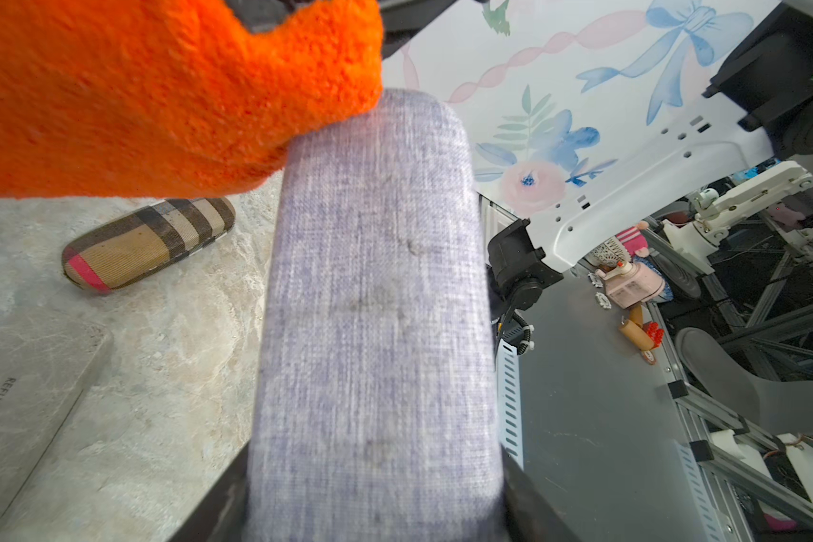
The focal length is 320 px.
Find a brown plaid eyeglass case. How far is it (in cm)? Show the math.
Position in the image: (141, 243)
Edges: (136, 211), (161, 269)
Apparent size = √((161 − 136)² + (269 − 211)²) = 63 px
Actual size ≈ 6.2 cm
Distance from the camera = focal length × actual size / apparent size = 320 × 6.2 / 63 = 31.5 cm
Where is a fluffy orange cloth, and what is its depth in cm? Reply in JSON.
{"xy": [103, 84], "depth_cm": 7.6}
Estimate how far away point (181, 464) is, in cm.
25.9
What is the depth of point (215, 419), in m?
0.285
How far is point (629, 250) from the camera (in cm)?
79.2
